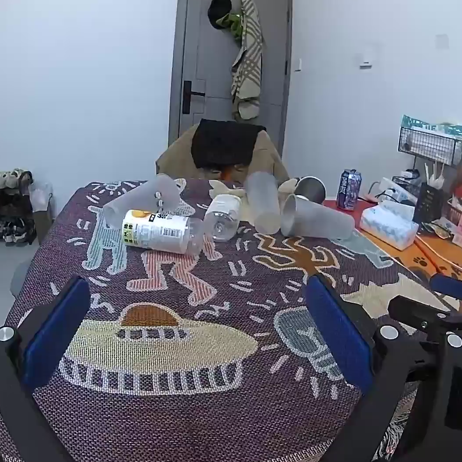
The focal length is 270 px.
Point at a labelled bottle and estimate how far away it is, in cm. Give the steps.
Location: (161, 231)
Edge pixels: (122, 226), (203, 238)
Apparent span = sqrt((203 - 122)^2 + (238 - 226)^2) = 82 px
True span: about 13.3 cm
Depth = focal length * true span / apparent span = 270 * 13.3 / 82 = 43.8 cm
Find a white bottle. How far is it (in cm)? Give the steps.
Location: (222, 218)
Edge pixels: (205, 215), (239, 220)
Apparent span = sqrt((239 - 205)^2 + (220 - 215)^2) = 34 px
True span: about 6.5 cm
Depth = focal length * true span / apparent span = 270 * 6.5 / 34 = 51.6 cm
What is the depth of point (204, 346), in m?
0.267
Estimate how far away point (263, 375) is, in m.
0.232
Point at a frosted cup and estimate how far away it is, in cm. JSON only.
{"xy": [305, 218], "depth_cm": 49.5}
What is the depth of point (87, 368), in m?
0.219
